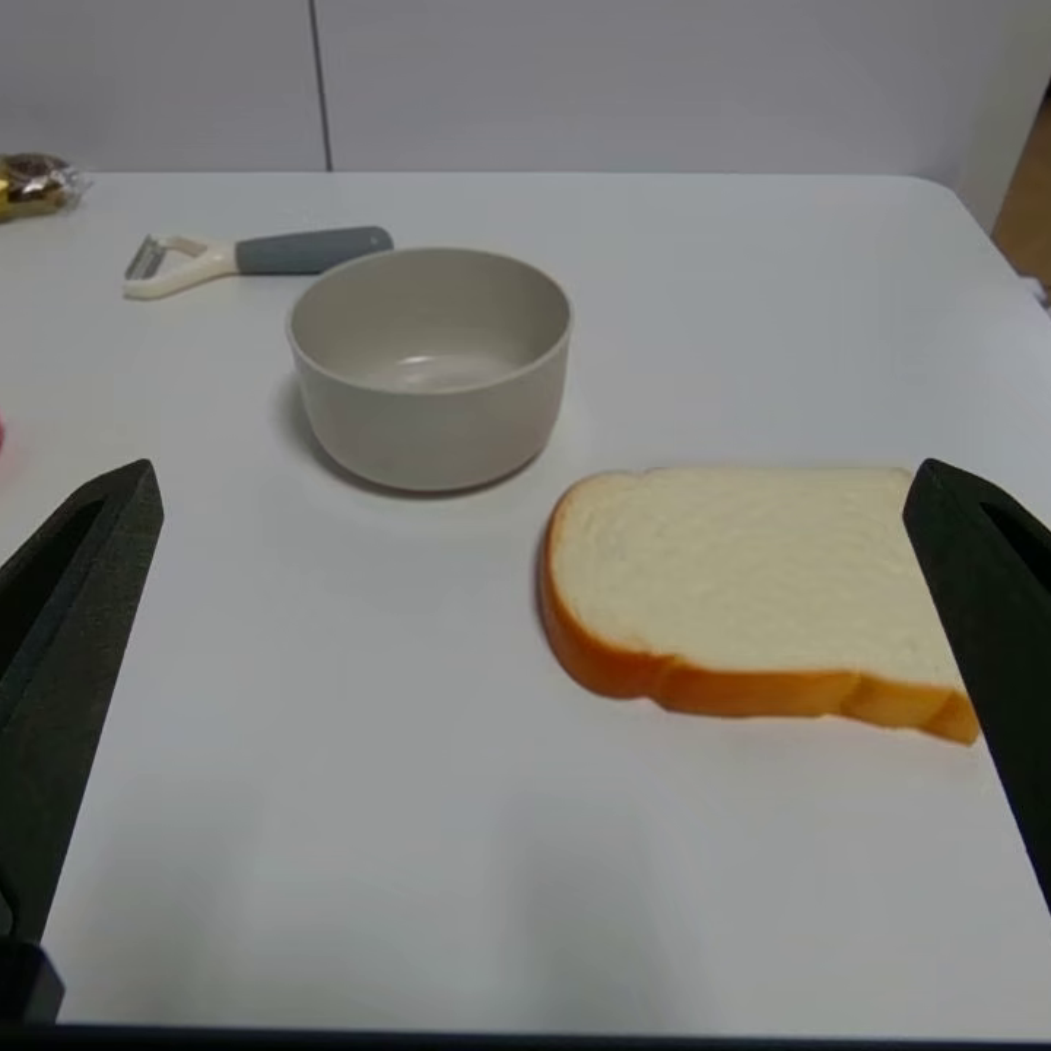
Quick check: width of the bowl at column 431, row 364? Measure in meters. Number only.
0.102

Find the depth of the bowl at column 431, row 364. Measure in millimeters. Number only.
441

